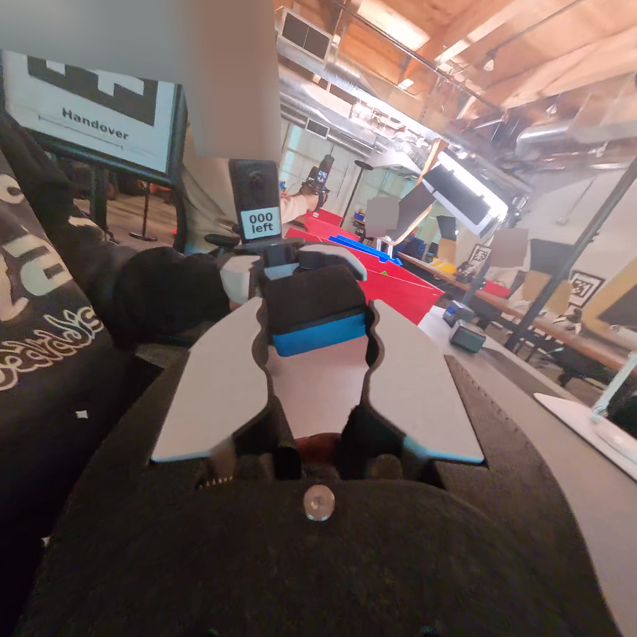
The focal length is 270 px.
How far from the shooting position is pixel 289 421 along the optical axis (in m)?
0.23

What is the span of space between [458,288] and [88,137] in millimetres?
2757

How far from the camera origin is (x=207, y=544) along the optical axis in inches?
1.74

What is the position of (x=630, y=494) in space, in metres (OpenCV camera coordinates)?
(0.372, 0.210, 0.319)

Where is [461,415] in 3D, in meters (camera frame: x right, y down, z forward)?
(0.038, 0.026, 0.071)

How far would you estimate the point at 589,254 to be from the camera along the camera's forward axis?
3932 millimetres

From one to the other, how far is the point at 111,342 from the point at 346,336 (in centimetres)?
24.7

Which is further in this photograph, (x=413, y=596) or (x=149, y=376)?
(x=149, y=376)

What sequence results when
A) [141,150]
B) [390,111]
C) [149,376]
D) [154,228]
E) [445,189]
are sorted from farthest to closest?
1. [390,111]
2. [154,228]
3. [445,189]
4. [141,150]
5. [149,376]

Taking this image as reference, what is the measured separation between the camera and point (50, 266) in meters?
0.24

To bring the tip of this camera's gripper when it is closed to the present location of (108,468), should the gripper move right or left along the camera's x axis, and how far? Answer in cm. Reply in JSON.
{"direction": "left", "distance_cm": 4.6}

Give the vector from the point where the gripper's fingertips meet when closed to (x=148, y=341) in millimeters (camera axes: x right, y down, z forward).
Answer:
(-223, 39, 207)

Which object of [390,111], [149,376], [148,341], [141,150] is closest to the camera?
[149,376]

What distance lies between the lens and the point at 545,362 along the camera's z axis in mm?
2765

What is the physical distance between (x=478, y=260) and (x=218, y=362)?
4340 mm

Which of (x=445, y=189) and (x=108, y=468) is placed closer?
(x=108, y=468)

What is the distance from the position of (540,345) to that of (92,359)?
217.3 centimetres

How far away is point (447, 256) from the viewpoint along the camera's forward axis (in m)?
2.90

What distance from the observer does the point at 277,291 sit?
14.0cm

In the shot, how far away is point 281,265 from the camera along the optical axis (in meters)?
0.26

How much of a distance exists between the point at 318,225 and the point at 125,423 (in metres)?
1.56

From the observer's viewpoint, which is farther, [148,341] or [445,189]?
[445,189]

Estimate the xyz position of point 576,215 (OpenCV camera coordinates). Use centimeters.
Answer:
(417.3, -166.3, 432.9)

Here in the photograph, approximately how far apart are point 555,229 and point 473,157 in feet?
6.10

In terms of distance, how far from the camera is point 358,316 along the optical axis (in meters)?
0.13

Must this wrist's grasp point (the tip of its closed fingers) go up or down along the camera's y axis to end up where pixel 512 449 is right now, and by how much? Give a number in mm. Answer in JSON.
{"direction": "down", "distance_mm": 39}

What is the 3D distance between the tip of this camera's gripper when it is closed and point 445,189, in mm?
892
